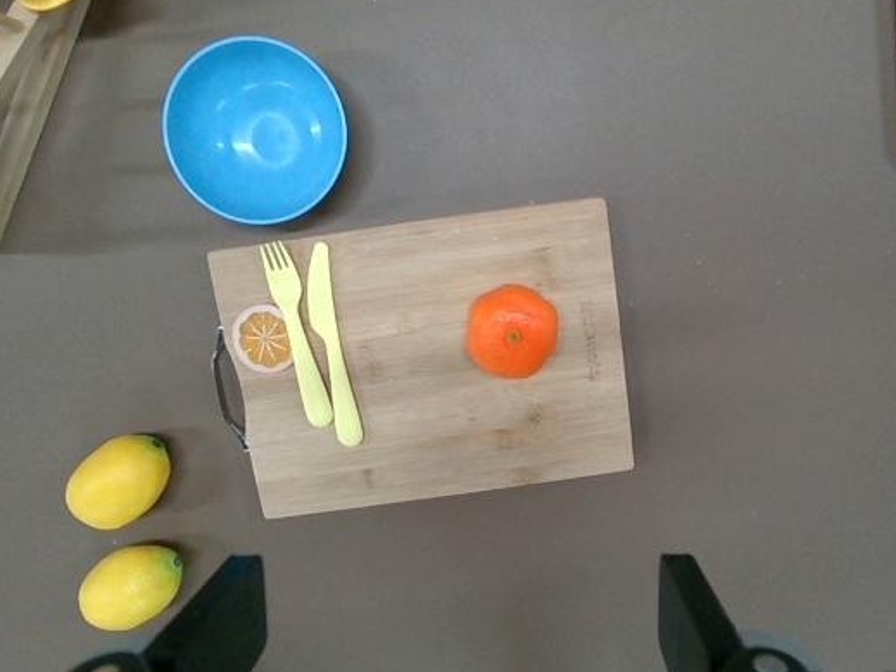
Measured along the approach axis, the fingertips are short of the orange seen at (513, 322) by 0.343 m.
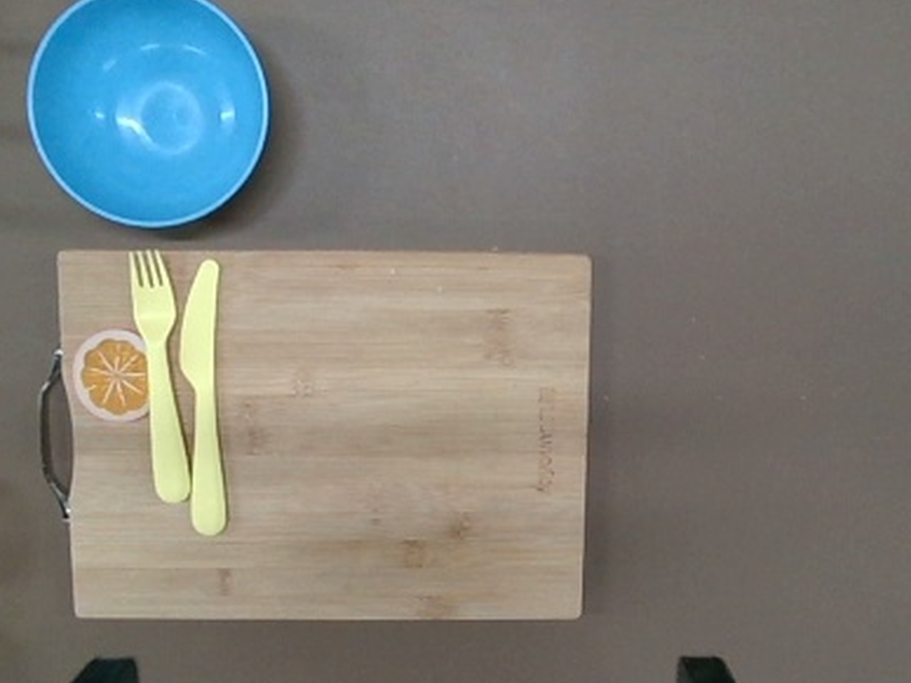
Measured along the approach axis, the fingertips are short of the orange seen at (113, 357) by 0.398 m.
